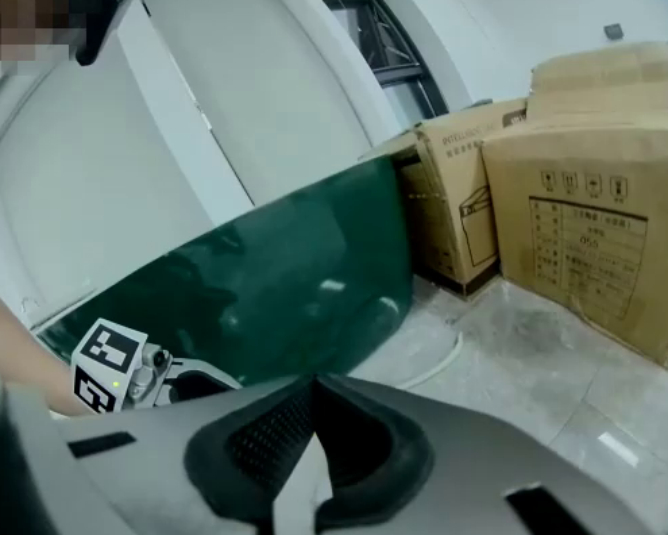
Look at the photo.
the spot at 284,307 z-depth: 406 millimetres
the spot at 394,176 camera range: 516 millimetres
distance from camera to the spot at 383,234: 511 millimetres
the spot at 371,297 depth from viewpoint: 544 millimetres
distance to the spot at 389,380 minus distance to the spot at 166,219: -350 millimetres
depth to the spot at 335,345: 522 millimetres
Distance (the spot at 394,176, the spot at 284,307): 438 millimetres
